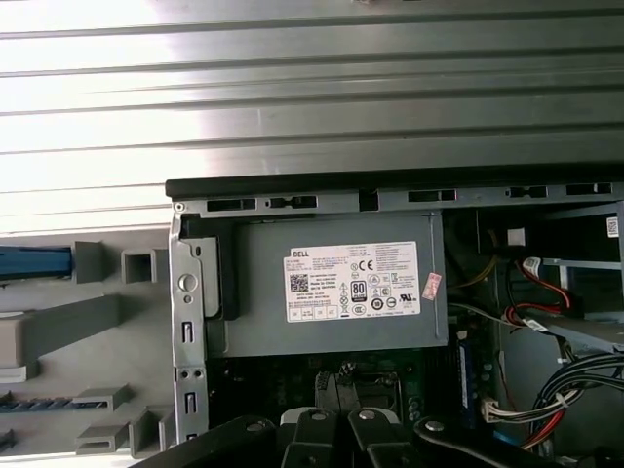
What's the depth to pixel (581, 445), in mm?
370 mm
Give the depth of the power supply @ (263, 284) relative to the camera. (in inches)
8.6 in
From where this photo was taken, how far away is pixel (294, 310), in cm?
22.0 cm
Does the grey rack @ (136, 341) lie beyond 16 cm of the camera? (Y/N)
Y
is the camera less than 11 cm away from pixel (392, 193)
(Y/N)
N
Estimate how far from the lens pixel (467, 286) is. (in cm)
36.8 cm
